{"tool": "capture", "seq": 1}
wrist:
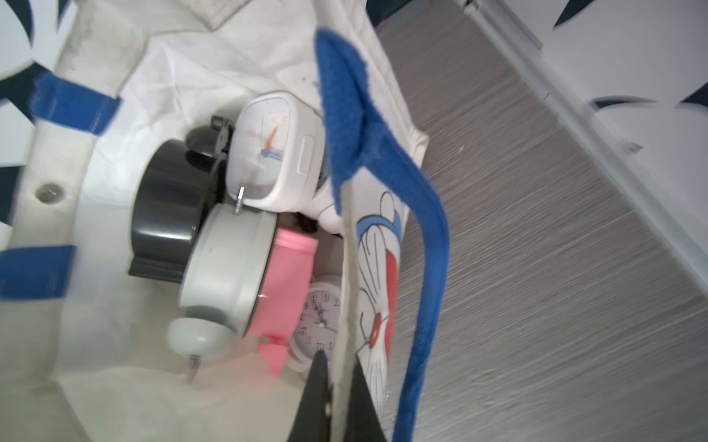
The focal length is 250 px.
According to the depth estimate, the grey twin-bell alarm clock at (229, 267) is 18.2 centimetres from the camera.
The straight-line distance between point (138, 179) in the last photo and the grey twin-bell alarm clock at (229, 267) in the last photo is 12.3 centimetres.
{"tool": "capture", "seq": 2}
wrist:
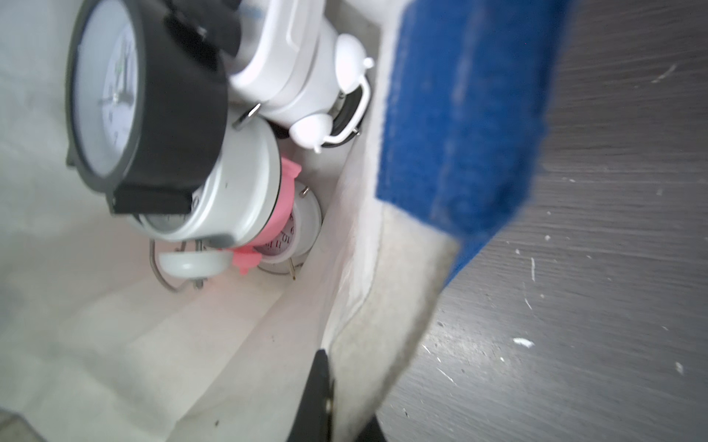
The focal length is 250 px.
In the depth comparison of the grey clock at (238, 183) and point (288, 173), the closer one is the grey clock at (238, 183).
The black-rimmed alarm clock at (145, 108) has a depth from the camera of 10.0 centimetres.
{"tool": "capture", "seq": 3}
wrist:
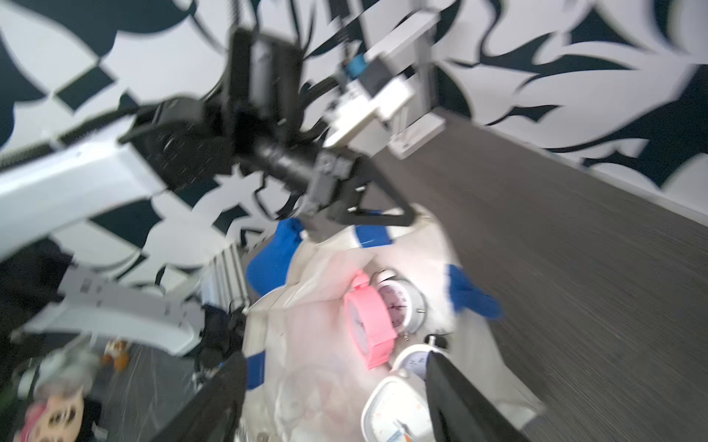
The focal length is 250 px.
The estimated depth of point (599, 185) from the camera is 44.1 centimetres.
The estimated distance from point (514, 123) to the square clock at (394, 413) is 63.3 centimetres.
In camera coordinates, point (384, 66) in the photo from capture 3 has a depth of 20.4 centimetres.
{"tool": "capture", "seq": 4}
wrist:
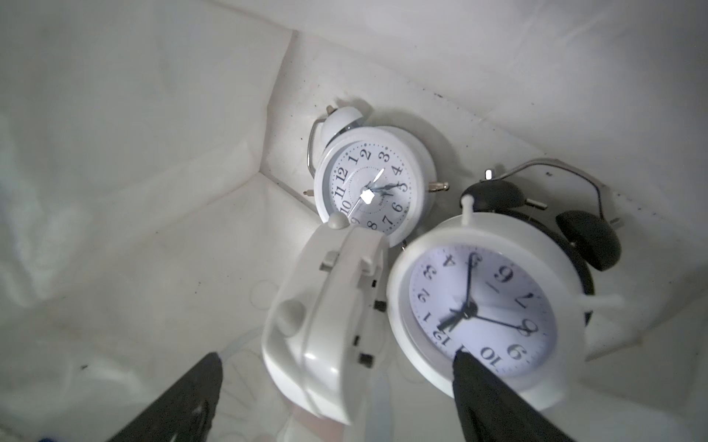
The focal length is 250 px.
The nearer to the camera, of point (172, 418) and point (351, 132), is point (172, 418).
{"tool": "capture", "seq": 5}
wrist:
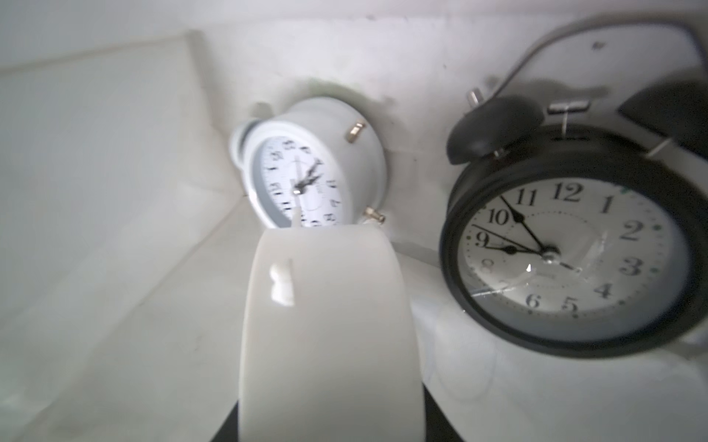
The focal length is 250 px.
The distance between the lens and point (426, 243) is 16.5 centimetres.
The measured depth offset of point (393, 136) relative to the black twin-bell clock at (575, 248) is 4.6 centimetres.
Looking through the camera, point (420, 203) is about 15.9 centimetres away.
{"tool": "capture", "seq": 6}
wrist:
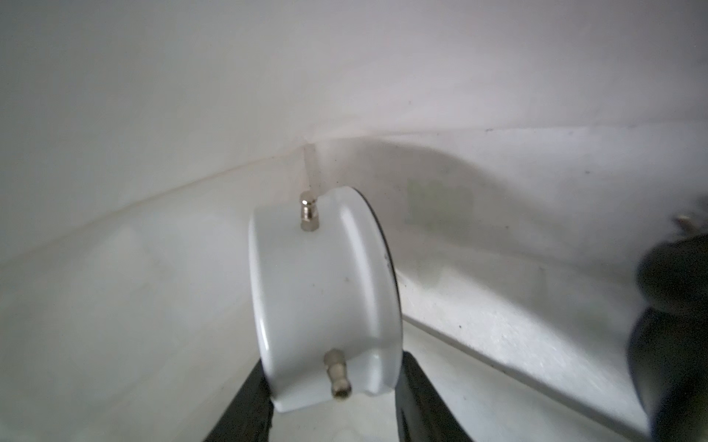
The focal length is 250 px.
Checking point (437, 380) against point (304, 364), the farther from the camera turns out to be point (437, 380).
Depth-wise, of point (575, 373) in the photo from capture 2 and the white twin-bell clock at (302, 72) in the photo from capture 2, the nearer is the white twin-bell clock at (302, 72) in the photo from capture 2.
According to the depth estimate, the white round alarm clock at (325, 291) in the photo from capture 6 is 8.0 centimetres from the camera.
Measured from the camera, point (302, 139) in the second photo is 16.9 centimetres away.
